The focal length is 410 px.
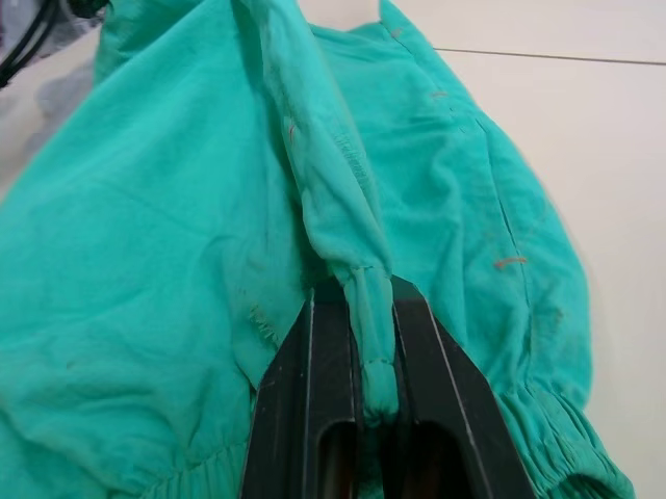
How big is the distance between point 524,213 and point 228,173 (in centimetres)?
11.0

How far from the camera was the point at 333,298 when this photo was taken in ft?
0.24

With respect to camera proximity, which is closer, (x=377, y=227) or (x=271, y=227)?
(x=377, y=227)

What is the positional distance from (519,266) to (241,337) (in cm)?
8.4

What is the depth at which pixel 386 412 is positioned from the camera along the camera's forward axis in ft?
0.20

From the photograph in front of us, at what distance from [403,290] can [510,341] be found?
1.81 inches

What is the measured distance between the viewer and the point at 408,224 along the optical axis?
0.14 metres

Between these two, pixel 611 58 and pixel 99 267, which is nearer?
pixel 99 267

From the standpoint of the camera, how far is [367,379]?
0.06m

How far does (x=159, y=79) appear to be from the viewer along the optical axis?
0.616 feet

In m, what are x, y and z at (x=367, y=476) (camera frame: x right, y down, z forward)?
(0.006, 0.036, 0.064)

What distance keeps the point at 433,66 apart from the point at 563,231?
139 millimetres

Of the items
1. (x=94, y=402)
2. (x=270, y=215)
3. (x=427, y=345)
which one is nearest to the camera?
(x=427, y=345)

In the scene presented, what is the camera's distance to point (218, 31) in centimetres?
19.9

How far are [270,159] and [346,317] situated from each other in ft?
0.34

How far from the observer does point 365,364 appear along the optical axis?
0.210 feet

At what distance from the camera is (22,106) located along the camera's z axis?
431 millimetres

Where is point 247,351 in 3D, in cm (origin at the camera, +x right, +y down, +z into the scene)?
(-2.3, 2.8, 10.9)

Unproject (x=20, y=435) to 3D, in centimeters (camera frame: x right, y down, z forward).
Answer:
(-7.7, 4.6, 10.0)

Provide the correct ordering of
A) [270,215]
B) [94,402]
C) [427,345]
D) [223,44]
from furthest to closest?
[223,44] > [270,215] > [94,402] > [427,345]

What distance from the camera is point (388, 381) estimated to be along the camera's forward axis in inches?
2.45

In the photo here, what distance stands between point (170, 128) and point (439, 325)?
0.488ft
